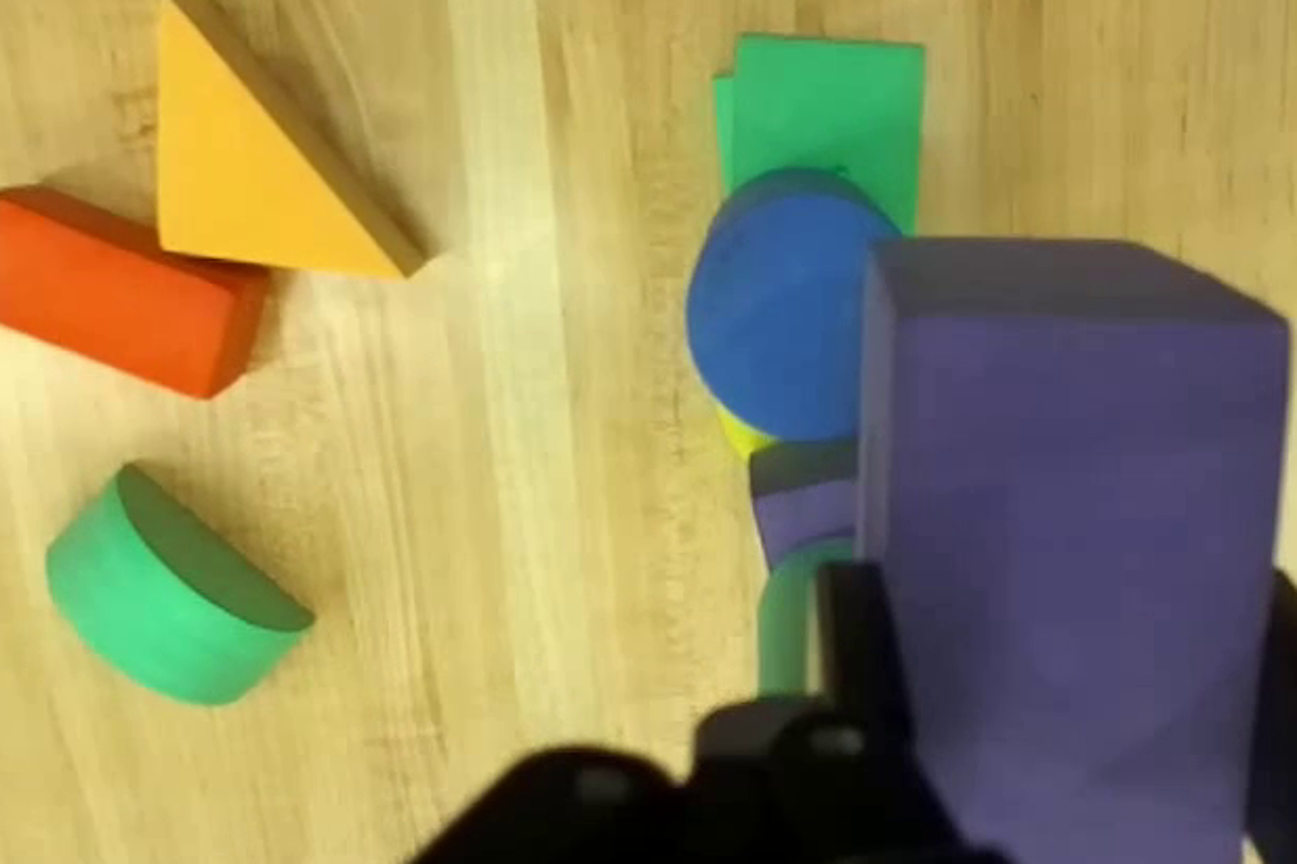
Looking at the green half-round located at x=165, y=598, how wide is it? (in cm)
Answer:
It measures about 5.3 cm.
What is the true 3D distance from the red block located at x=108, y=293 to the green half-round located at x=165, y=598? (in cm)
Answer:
It's about 9.5 cm.
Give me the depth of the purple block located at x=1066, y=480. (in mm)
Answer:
Close to 152 mm.
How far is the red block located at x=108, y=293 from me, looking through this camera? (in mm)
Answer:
452 mm, roughly.
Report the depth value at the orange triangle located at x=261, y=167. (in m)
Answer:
Roughly 0.448 m from the viewpoint.
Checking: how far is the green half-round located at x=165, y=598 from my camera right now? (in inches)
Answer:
Estimated at 18.8 in.
